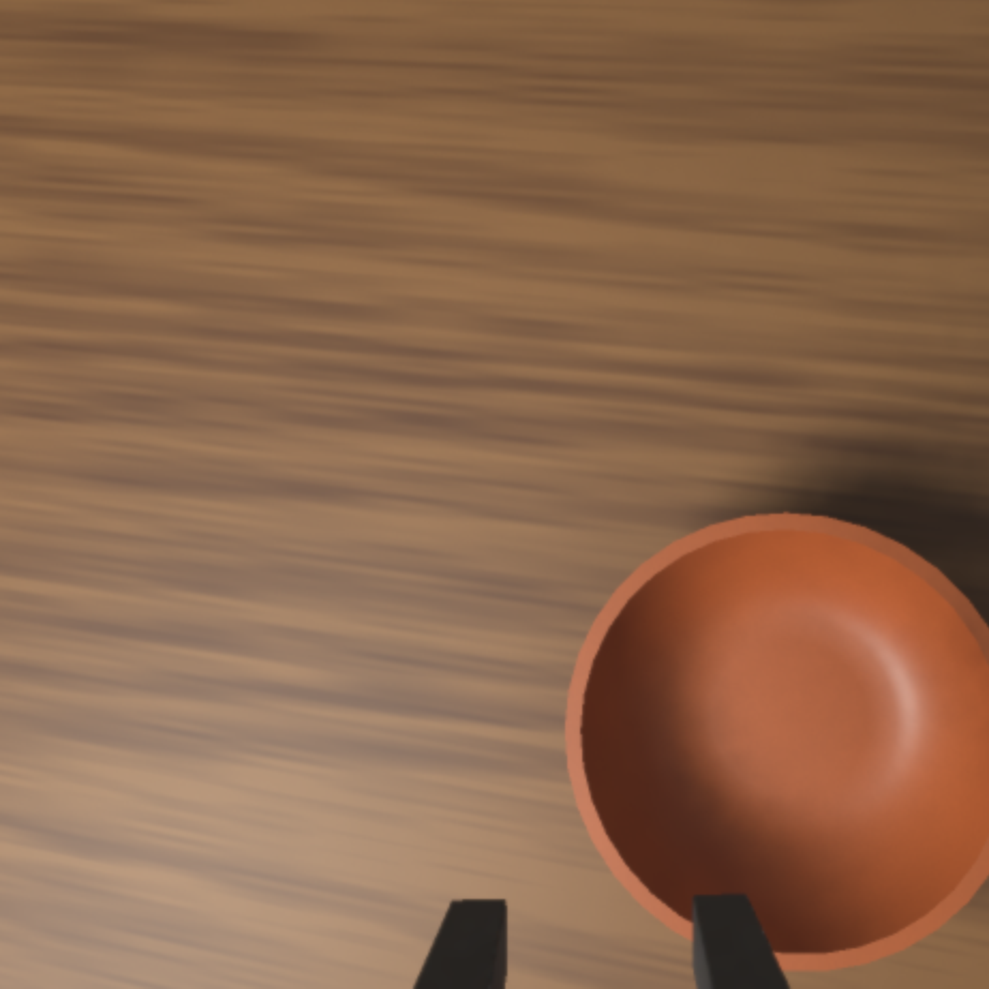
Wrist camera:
Please give the horizontal and the vertical move that line up the jaws with the bowl at pixel (797, 737). I need it in millimeters.
right: 40mm / up: 9mm

Nearer to the end effector: the spot at pixel (962, 833) or the spot at pixel (818, 69)?
the spot at pixel (962, 833)

